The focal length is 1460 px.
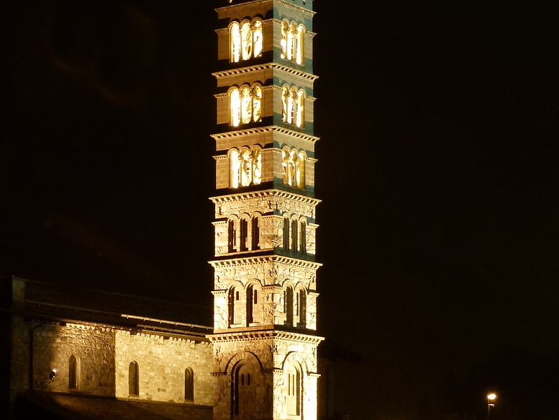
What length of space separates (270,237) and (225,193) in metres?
3.09

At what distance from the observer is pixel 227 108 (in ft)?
214

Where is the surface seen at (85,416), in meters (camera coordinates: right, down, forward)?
(-7.61, 8.09, 56.79)

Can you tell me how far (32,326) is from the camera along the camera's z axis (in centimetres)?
5914

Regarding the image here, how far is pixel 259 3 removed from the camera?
6487cm

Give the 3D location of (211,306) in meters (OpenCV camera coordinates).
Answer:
(-3.62, 5.11, 77.40)

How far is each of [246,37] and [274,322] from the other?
12842 mm

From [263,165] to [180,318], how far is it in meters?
10.2

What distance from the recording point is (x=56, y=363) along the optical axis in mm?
60026

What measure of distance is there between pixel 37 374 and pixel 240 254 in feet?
33.9

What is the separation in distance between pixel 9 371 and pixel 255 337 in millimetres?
10889

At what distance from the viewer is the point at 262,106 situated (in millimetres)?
64356

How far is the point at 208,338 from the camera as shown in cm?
6667

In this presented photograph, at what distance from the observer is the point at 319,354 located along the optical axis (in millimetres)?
75650

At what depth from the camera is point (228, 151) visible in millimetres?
64859

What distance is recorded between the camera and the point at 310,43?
66.5 meters

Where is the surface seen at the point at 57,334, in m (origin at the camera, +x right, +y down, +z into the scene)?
(-9.19, 5.16, 60.18)

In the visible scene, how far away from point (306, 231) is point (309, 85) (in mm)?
6682
